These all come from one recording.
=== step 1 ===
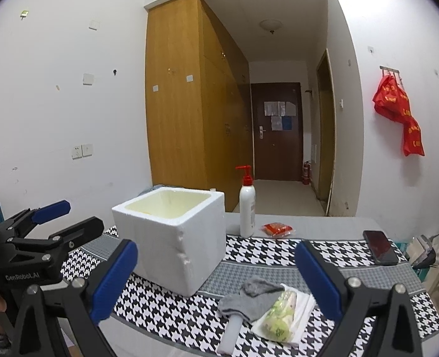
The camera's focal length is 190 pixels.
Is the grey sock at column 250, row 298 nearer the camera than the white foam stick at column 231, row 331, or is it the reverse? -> the white foam stick
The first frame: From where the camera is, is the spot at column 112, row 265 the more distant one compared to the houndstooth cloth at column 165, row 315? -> no
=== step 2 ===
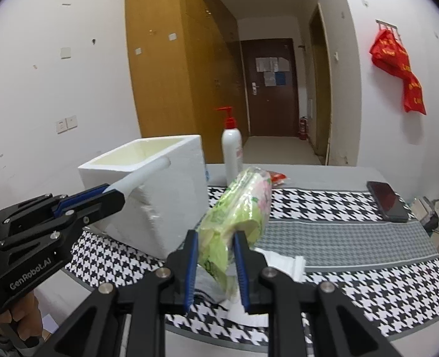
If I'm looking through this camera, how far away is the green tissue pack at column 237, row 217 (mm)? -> 118 mm
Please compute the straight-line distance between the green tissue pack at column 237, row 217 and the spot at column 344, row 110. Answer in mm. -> 1752 mm
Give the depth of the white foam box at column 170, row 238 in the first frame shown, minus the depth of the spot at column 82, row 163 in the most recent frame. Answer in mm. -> -822 mm
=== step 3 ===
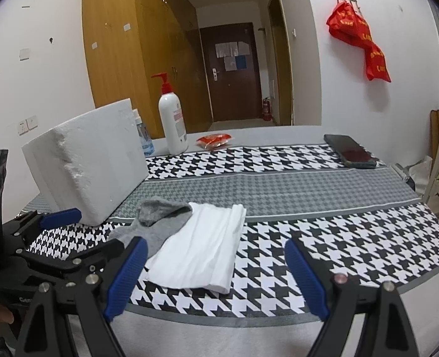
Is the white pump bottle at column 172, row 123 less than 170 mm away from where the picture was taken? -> no
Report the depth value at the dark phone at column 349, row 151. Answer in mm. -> 329 mm
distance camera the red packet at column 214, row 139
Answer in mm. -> 436 mm
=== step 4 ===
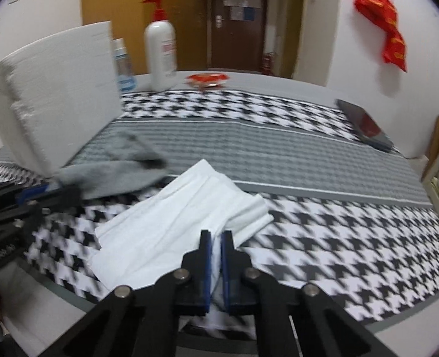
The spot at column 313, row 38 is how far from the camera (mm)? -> 1126 mm
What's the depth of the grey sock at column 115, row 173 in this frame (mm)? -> 151 mm
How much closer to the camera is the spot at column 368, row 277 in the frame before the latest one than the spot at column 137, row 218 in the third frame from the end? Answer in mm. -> 133 mm
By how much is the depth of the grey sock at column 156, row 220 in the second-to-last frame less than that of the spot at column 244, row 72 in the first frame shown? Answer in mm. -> 2919 mm
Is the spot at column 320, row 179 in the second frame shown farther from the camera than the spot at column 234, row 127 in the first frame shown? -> no
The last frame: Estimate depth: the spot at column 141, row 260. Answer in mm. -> 113 mm
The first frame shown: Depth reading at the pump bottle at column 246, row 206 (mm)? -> 500 mm
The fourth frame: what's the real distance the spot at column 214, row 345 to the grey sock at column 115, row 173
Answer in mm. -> 151 mm
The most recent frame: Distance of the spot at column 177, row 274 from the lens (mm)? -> 77 mm
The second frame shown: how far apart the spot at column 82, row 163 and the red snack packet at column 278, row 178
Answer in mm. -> 1280 mm
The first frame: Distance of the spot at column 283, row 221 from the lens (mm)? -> 597 mm
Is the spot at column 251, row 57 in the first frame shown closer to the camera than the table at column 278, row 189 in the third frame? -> no
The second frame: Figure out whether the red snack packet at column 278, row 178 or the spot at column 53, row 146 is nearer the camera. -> the red snack packet at column 278, row 178
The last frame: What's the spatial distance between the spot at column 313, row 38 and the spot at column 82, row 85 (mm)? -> 1694 mm
